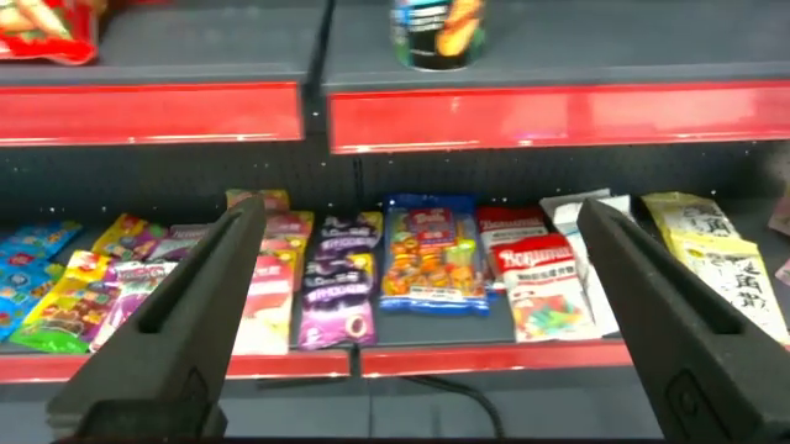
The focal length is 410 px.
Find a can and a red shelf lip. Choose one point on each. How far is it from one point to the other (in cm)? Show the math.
Can: pixel (437, 25), depth: about 25.2 cm
Red shelf lip: pixel (711, 111), depth: about 27.3 cm
Offset in the image plane: about 19.4 cm
Depth offset = 27.3 - 25.2 = 2.1 cm
Straight-line distance = sqrt(offset in the image plane^2 + depth offset^2) = sqrt(19.4^2 + 2.1^2) = 19.5 cm
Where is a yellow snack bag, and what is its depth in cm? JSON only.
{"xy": [722, 259], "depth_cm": 66.0}
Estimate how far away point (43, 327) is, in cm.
58.2
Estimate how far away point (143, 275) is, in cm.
63.1
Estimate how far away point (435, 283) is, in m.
0.614
